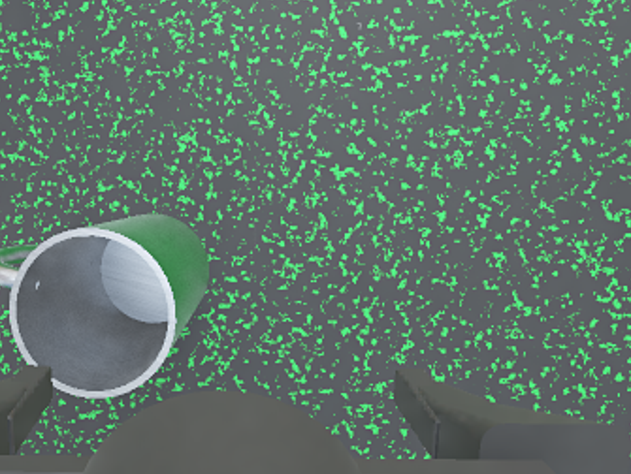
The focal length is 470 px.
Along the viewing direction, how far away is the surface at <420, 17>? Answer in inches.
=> around 11.2 inches
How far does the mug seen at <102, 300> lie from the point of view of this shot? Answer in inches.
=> around 10.6 inches
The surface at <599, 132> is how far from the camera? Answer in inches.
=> around 11.9 inches
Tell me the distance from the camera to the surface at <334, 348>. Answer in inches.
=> around 11.9 inches
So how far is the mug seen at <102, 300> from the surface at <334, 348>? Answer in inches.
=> around 5.8 inches
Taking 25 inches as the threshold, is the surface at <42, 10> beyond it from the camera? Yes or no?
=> no
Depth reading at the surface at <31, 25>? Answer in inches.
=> around 10.2 inches
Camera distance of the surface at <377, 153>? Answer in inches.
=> around 11.5 inches
